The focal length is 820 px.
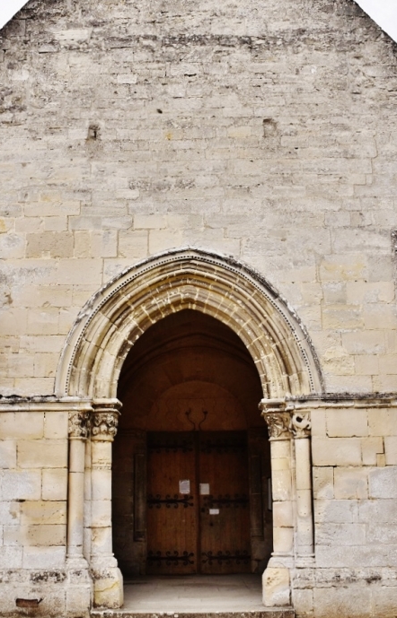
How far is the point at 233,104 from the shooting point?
9143 mm

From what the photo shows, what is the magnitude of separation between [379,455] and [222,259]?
2574mm

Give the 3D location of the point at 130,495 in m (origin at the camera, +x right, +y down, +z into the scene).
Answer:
(-0.95, 2.60, 11.52)

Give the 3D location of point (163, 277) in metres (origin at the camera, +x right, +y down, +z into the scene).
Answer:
(-0.38, -0.34, 8.72)

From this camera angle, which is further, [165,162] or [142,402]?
[142,402]

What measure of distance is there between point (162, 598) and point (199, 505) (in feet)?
9.02

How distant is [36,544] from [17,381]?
1.62 meters

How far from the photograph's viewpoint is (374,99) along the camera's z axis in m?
9.19

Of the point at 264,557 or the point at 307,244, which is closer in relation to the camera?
the point at 307,244

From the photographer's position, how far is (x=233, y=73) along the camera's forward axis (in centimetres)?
923

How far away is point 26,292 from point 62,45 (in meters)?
2.94

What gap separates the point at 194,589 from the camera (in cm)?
978

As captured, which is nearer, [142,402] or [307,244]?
[307,244]

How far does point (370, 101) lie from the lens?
30.1 feet

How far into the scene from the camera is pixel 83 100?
9.15m

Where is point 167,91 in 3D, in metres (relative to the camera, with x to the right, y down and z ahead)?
(-0.35, -2.46, 9.16)

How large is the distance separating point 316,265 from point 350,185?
1.02 meters

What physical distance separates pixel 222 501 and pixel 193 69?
6.02 m

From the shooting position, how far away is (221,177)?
29.4 ft

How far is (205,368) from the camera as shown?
11.9 m

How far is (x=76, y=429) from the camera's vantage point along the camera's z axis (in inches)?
330
